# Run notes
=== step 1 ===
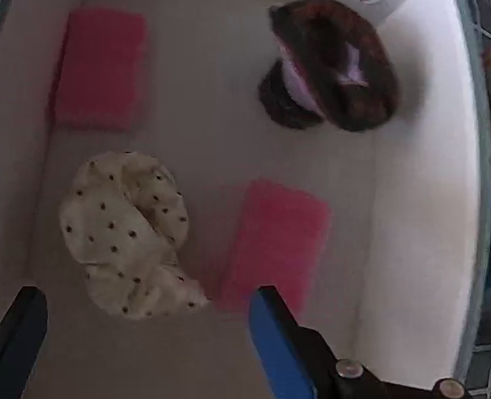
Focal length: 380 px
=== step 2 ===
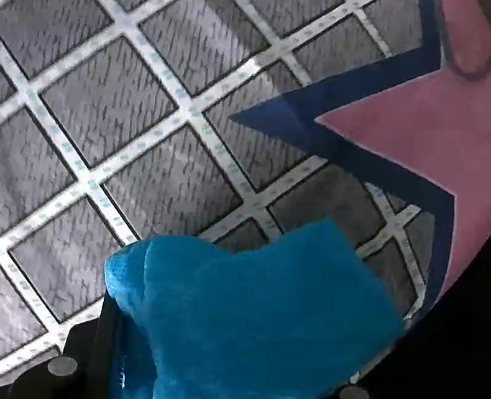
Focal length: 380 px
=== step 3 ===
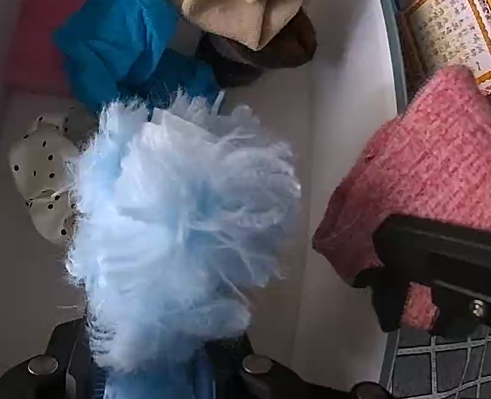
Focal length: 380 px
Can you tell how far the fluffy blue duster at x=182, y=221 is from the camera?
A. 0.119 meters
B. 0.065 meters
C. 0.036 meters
B.
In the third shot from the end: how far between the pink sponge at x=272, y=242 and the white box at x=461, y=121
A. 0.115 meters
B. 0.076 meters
A.
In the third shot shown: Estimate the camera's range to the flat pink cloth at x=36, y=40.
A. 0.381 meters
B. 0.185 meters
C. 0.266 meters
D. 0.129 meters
B.
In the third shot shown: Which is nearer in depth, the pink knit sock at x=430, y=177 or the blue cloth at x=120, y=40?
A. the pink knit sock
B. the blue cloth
A.
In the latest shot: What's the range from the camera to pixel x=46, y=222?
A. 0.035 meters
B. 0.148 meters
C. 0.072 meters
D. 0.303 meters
B.
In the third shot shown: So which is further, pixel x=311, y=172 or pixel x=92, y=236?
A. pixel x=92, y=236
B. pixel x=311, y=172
B.
